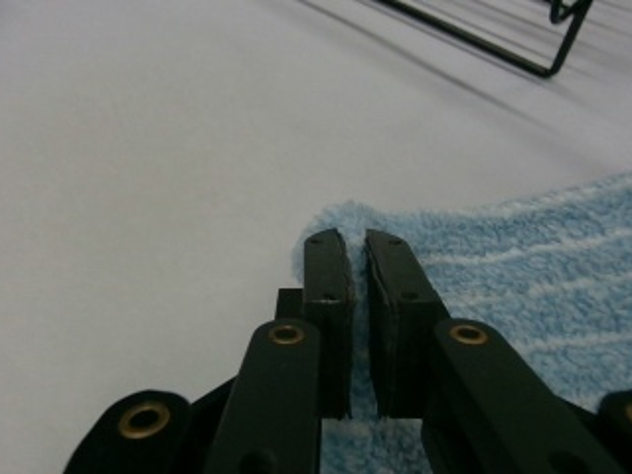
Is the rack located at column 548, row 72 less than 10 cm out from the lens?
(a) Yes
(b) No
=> (b)
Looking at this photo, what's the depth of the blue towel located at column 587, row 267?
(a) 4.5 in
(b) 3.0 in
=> (a)
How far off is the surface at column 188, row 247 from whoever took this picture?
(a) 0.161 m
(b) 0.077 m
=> (a)
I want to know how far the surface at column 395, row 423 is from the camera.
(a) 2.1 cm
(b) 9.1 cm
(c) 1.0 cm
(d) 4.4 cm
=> (b)
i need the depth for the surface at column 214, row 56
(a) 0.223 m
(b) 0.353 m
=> (a)
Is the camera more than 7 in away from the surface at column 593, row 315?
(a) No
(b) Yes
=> (a)
